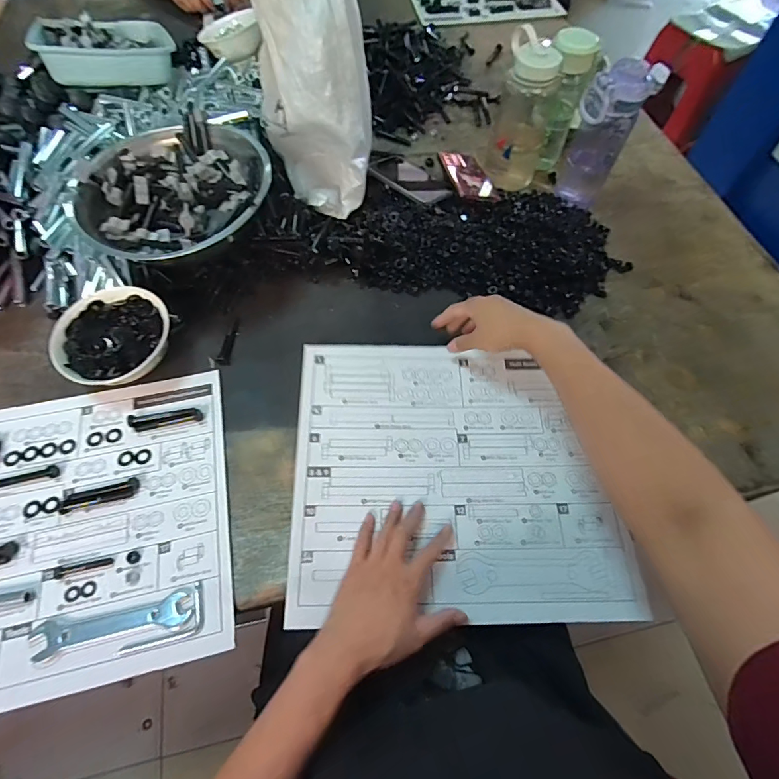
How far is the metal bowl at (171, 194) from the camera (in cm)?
60.6
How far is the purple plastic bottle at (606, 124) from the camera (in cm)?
67.8
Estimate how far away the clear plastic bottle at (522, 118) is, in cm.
71.5
